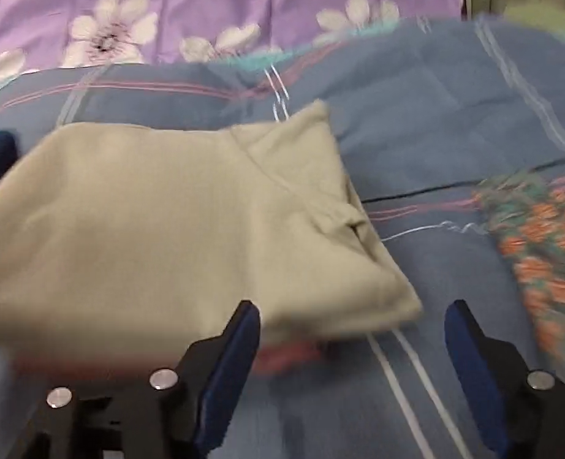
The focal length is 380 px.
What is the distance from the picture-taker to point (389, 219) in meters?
0.294

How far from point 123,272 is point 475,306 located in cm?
17.7

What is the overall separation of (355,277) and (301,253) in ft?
0.089

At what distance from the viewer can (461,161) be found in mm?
338

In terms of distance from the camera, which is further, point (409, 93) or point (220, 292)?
point (409, 93)

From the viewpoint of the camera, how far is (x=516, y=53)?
41.5 centimetres

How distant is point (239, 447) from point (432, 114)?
388 mm

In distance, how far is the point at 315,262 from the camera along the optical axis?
162 mm

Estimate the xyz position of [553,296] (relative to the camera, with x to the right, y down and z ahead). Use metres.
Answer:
(0.143, 0.039, 0.161)

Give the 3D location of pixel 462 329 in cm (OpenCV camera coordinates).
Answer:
(4.9, 2.9, 9.4)

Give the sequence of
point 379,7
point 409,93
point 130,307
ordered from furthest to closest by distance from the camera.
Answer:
point 379,7 > point 409,93 > point 130,307

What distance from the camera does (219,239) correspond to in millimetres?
179

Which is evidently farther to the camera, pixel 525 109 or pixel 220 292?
pixel 525 109

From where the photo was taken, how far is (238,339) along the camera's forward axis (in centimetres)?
9.8

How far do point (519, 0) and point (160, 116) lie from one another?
1.072 metres

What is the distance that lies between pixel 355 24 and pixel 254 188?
0.722 meters

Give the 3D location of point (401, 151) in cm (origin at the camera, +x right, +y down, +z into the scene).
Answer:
(12.1, -8.1, 36.7)

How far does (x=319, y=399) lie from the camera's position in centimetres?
15.0

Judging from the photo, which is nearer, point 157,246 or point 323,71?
point 157,246

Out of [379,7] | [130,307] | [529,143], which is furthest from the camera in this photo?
[379,7]

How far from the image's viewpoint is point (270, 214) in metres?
0.187

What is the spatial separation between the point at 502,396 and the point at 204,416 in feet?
0.208

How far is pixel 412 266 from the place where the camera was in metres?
0.216
